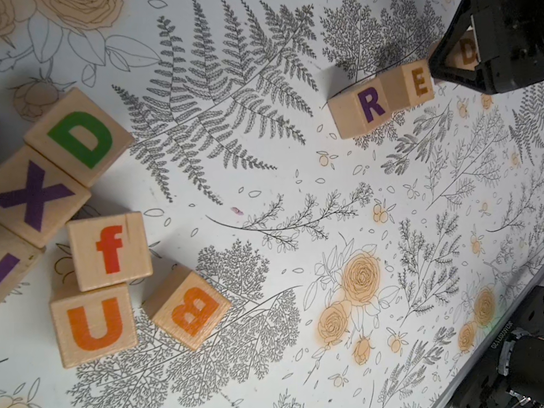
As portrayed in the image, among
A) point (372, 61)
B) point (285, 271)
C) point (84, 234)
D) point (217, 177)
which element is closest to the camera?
point (84, 234)

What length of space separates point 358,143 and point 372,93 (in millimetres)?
43

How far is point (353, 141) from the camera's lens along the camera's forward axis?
0.928 feet

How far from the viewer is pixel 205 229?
23.4cm

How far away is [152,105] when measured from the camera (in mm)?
223

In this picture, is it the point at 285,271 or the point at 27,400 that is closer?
the point at 27,400

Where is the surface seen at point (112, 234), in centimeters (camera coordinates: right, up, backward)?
(-7.0, -1.3, -18.5)

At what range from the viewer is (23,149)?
0.174m

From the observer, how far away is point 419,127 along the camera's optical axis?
0.316 m

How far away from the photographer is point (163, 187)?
8.84 inches

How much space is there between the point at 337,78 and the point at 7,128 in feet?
0.635

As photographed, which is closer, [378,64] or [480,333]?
[378,64]

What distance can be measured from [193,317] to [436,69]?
0.249m

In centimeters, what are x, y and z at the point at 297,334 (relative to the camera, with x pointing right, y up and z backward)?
(2.0, -8.8, -26.1)

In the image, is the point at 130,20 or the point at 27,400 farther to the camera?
the point at 130,20

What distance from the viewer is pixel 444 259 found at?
1.087 ft

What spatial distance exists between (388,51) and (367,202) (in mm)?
119

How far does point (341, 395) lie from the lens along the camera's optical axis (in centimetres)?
27.7

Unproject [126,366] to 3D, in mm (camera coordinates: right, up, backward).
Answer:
(-76, -83, -215)

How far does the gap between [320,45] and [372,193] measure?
0.110 m

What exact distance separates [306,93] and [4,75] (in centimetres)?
16.0

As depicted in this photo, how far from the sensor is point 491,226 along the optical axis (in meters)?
0.366

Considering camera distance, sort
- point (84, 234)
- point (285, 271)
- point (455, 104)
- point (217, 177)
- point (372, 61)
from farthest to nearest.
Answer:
point (455, 104) → point (372, 61) → point (285, 271) → point (217, 177) → point (84, 234)
